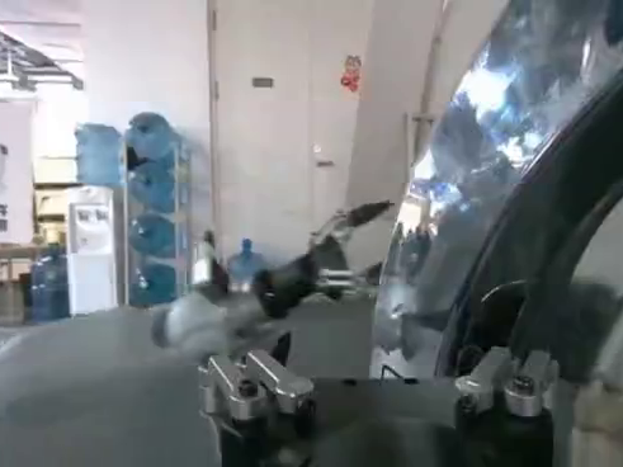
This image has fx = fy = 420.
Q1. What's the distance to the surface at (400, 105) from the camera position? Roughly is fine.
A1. 1.4 meters

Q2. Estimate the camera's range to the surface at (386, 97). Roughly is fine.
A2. 1.4 meters

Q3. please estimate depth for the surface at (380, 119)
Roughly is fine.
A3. 1.4 meters

